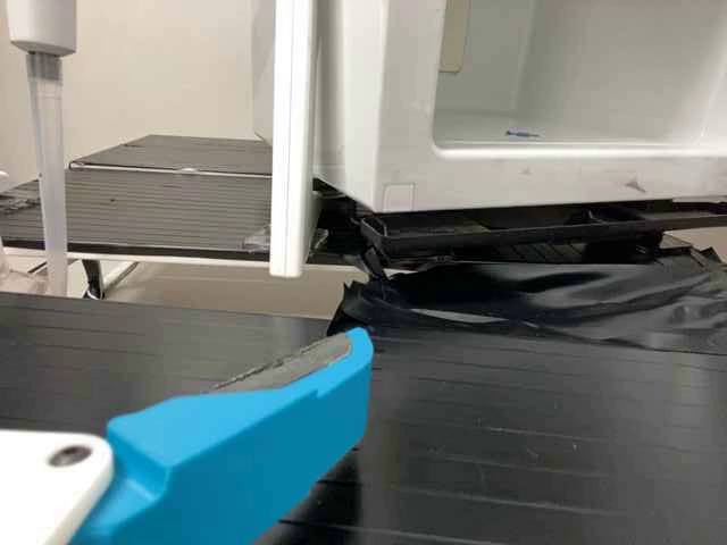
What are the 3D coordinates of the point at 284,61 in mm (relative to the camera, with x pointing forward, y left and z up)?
(278, 43, 114)

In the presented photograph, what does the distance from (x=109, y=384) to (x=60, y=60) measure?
19.7 cm

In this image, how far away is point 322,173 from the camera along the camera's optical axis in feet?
1.029

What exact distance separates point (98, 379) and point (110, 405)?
0.065ft

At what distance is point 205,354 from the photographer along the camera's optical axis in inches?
9.02

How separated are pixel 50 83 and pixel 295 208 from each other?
0.153 metres

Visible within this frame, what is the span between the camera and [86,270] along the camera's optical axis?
335mm

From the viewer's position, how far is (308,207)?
0.298 metres

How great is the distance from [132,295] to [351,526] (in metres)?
0.239

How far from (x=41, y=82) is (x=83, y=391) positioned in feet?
0.607

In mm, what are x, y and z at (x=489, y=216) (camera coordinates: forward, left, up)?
(314, -77, 34)

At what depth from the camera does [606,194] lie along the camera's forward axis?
0.307m

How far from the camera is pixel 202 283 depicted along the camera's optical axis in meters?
0.340

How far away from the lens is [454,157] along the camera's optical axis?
0.899 ft

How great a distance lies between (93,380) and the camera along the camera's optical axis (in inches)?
8.19

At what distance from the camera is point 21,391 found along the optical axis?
0.200 metres

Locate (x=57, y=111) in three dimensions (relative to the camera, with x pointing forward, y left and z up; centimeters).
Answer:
(29.4, 17.5, 9.2)
